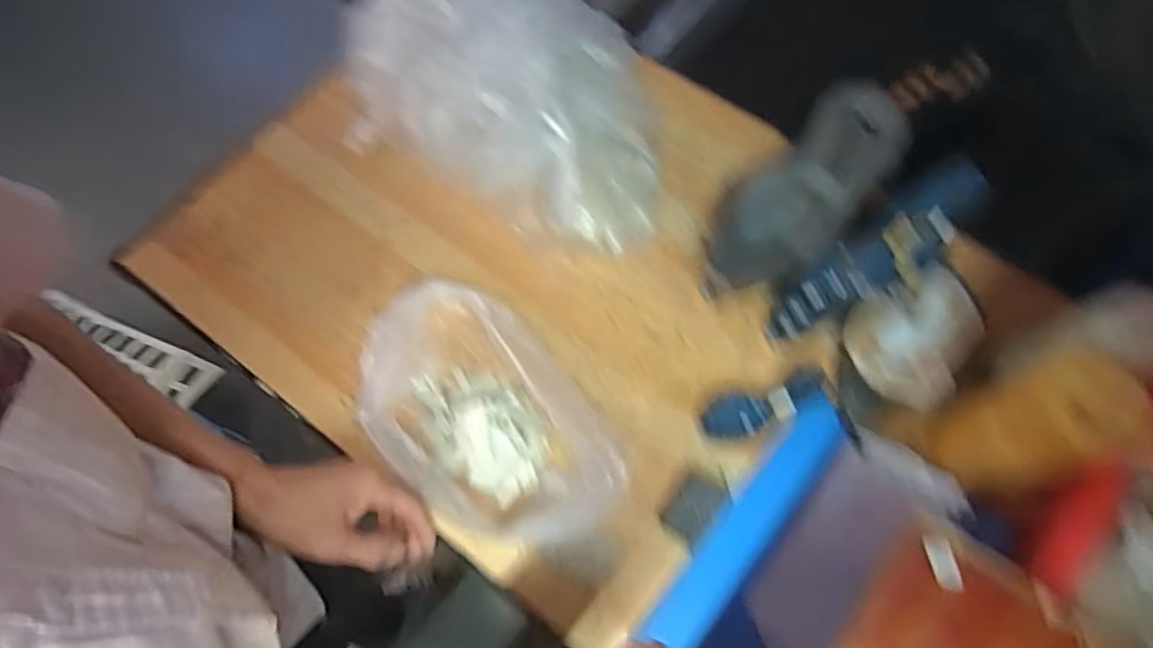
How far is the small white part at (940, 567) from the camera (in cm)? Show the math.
Edges: (933, 536), (953, 591)
Physical size ≈ 3.9 cm
Size in pixels = √((953 − 933)² + (591 − 536)²) = 59 px
Focal length ≈ 670 px
Distance = focal length × physical size ÷ size in pixels = 670 × 3.9 ÷ 59 = 44.3 cm
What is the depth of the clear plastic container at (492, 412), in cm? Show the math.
Edges: (384, 307), (584, 537)
Physical size ≈ 30.7 cm
Size in pixels = √((584 − 384)² + (537 − 307)²) = 305 px
Distance = focal length × physical size ÷ size in pixels = 670 × 30.7 ÷ 305 = 67.4 cm
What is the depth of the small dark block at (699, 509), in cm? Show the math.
Edges: (713, 478), (670, 532)
Physical size ≈ 6.7 cm
Size in pixels = √((713 − 670)² + (532 − 478)²) = 69 px
Distance = focal length × physical size ÷ size in pixels = 670 × 6.7 ÷ 69 = 65.1 cm
